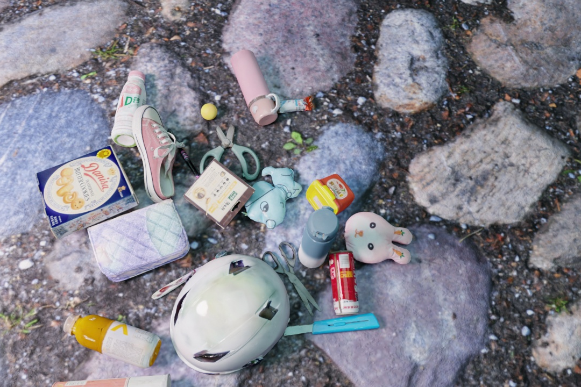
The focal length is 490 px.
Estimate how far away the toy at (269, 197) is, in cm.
113.7
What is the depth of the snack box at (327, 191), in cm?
113.6
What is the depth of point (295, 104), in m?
1.242
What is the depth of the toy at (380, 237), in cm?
111.5
